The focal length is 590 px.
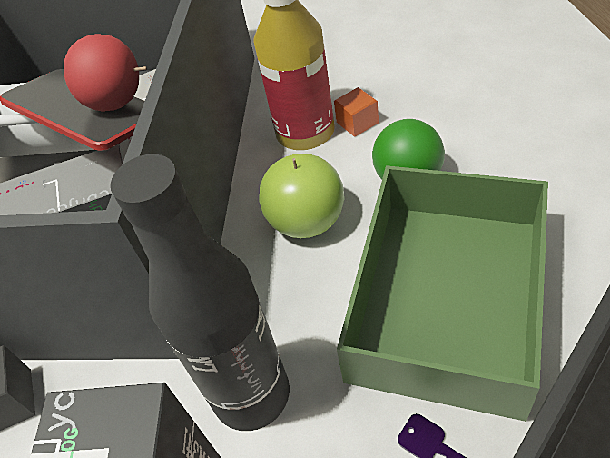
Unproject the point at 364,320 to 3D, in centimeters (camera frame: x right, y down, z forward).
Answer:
(4.7, 7.2, 46.0)

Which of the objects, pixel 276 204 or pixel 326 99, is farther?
pixel 326 99

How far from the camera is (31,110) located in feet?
1.603

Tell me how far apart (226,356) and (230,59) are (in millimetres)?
360

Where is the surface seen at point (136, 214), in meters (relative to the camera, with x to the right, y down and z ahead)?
(-0.075, -0.007, 0.258)

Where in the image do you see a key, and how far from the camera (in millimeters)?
[425, 439], 396 millimeters

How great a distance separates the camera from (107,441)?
0.858ft

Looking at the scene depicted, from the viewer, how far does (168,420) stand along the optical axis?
0.276m

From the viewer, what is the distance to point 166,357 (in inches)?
18.24

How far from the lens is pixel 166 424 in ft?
0.895

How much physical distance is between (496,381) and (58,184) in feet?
1.256

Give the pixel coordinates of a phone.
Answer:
(70, 114)

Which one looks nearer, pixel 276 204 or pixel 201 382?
pixel 201 382

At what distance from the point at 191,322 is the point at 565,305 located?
293 mm

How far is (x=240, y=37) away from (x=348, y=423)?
42.8 cm

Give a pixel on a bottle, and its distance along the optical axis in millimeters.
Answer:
(202, 299), 303 millimeters

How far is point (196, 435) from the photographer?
0.316 metres

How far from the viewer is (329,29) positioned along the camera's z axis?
28.68 inches

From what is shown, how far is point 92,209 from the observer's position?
1.611ft

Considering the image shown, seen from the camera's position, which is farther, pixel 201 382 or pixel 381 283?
pixel 381 283
